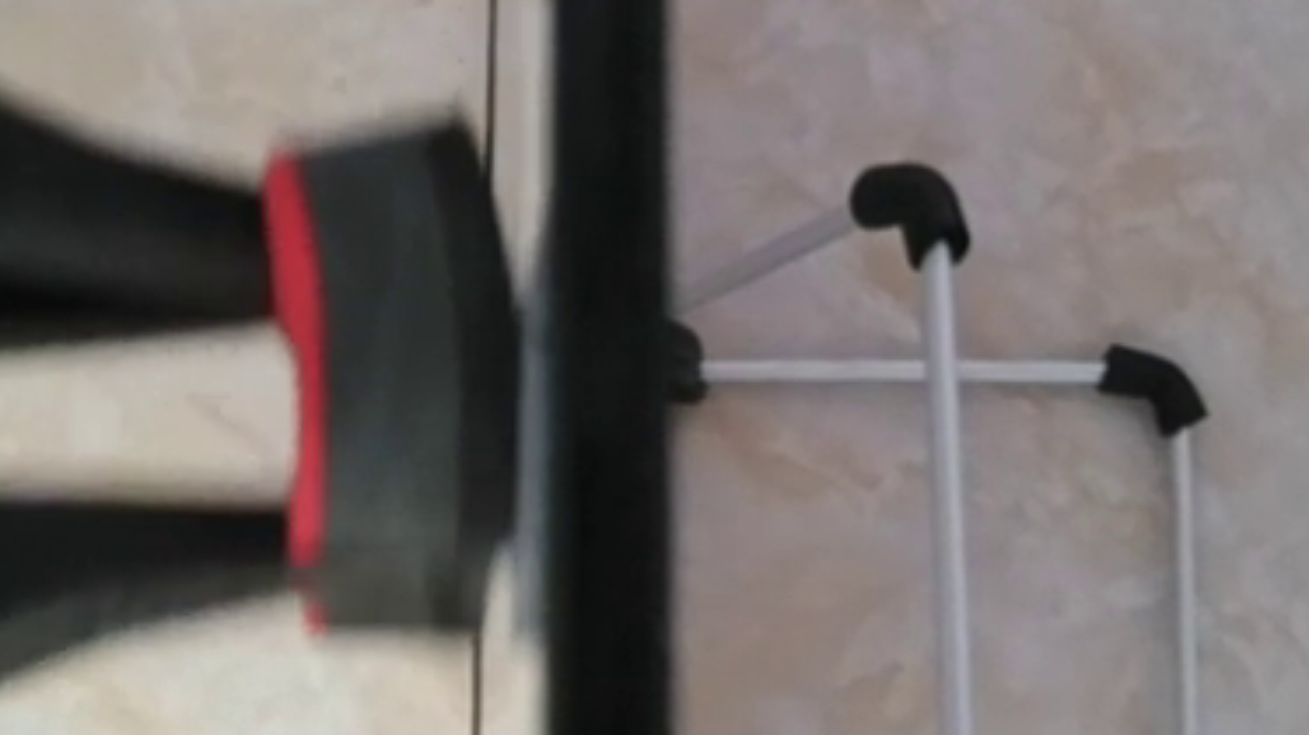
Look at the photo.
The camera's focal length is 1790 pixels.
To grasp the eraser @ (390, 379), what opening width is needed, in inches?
It measures about 0.7 in.
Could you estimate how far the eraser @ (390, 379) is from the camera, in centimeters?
Approximately 14.1 cm.
